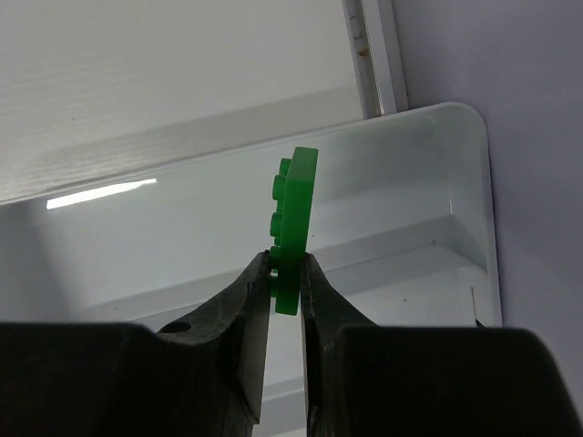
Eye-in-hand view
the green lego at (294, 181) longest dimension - 67 mm
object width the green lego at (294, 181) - 14 mm
